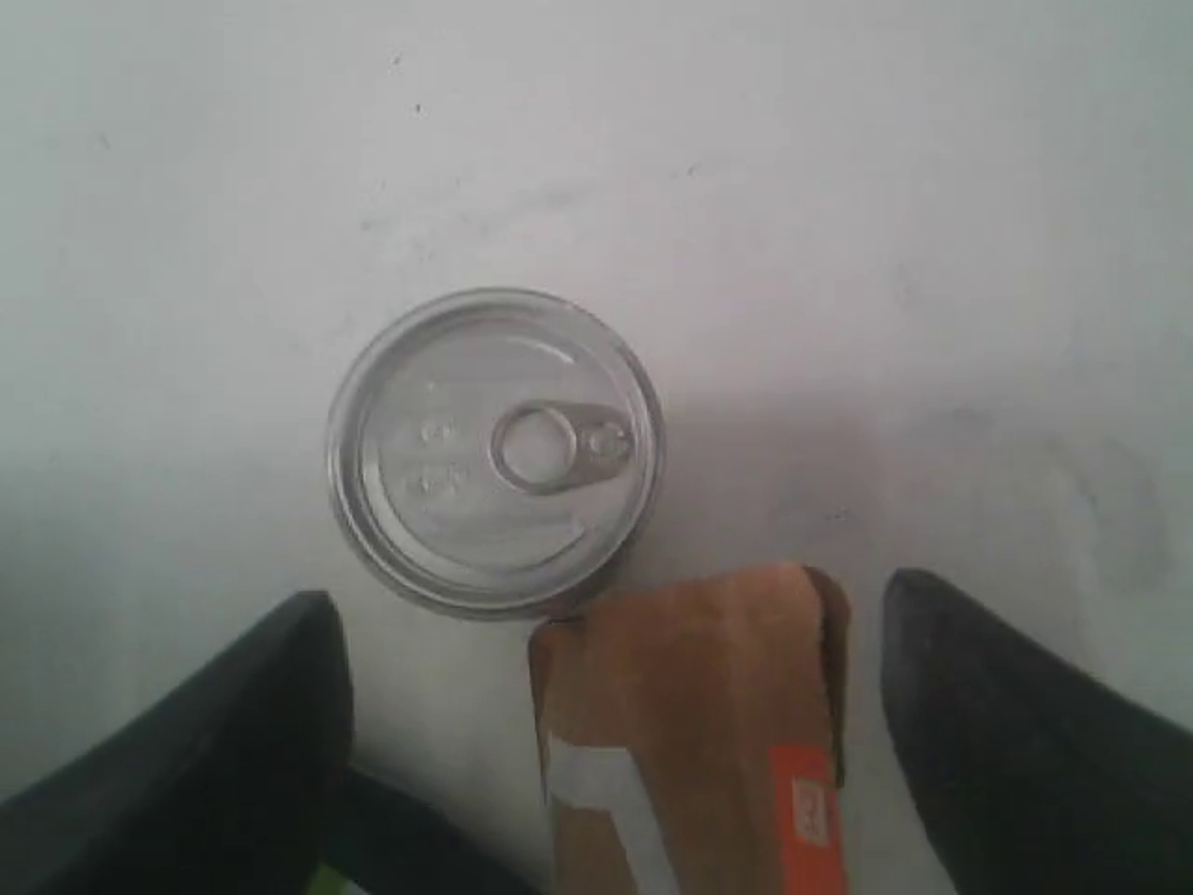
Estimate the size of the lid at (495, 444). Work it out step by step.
Physical span ≈ 7.5 cm
Edge pixels: (379, 573), (604, 326)
Span in the image = √((604 − 379)² + (573 − 326)²) = 334 px
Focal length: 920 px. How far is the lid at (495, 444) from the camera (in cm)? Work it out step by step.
Distance from the camera = focal length × physical span / span in the image = 920 × 7.5 / 334 = 20.7 cm
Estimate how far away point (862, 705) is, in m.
0.31
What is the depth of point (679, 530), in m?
0.32
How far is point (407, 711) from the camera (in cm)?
30.3
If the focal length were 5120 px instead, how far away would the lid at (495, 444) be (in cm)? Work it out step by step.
Distance from the camera = focal length × physical span / span in the image = 5120 × 7.5 / 334 = 115.0 cm
